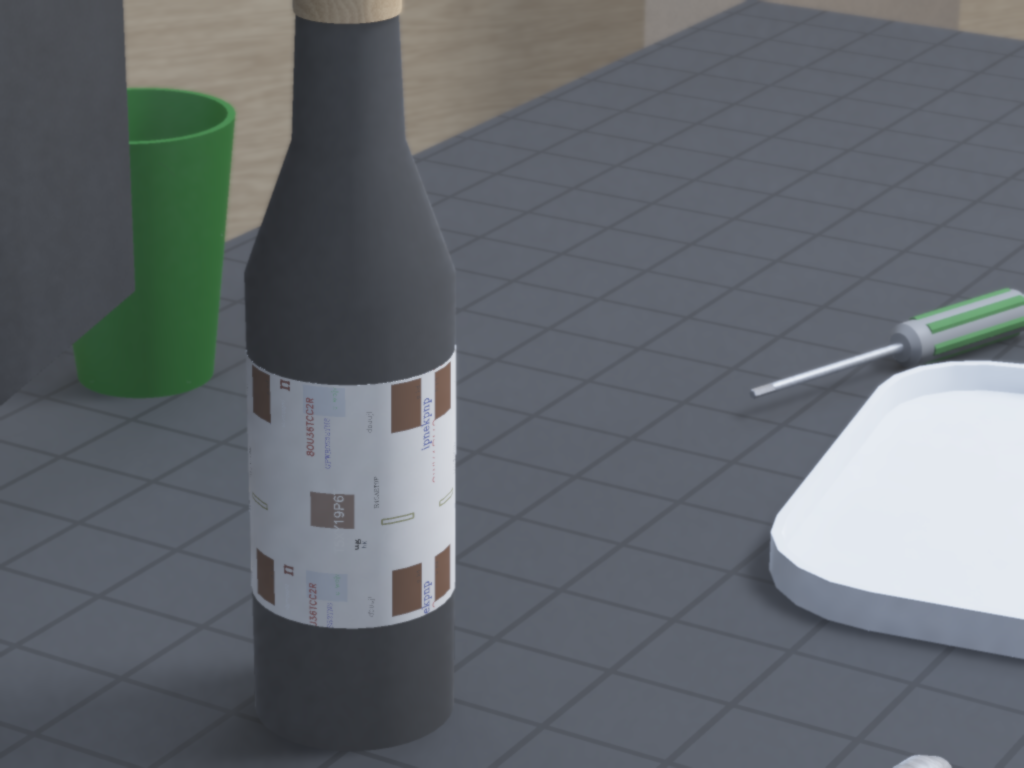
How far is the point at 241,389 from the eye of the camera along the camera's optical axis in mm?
1106

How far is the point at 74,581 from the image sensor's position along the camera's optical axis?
3.108 ft

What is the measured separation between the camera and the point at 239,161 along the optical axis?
3521mm

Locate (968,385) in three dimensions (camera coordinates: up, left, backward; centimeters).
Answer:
(-0.1, -17.4, -110.3)

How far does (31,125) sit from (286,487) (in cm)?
12.7

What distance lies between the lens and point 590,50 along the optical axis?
370.2 centimetres

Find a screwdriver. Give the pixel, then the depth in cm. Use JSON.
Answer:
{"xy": [933, 336], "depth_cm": 112.8}

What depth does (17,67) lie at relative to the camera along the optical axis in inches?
31.90

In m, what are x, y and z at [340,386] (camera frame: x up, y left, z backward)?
(-0.001, 0.048, -0.801)

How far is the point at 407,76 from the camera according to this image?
141.35 inches

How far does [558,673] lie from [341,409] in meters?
0.135

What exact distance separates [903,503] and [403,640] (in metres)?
0.241

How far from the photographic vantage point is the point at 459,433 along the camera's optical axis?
3.503 ft

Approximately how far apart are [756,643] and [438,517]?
0.438 ft

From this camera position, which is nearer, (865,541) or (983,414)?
(865,541)

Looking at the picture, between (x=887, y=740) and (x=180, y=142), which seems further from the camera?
(x=180, y=142)

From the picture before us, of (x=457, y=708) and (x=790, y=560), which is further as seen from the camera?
(x=790, y=560)

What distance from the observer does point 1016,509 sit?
3.285 ft
